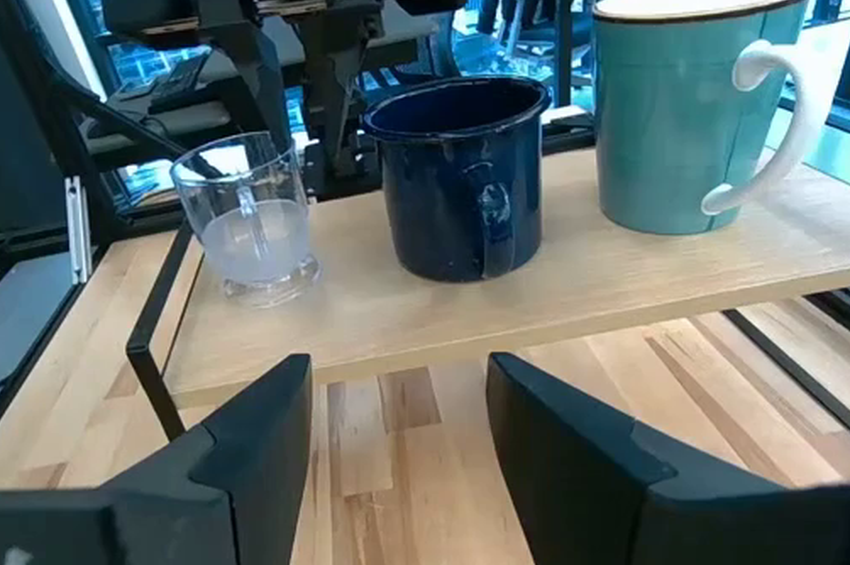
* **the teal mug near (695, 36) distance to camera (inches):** 9.7
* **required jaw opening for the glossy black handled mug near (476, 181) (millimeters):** 82
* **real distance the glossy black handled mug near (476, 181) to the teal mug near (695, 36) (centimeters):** 11.6
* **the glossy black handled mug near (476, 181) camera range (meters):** 0.267
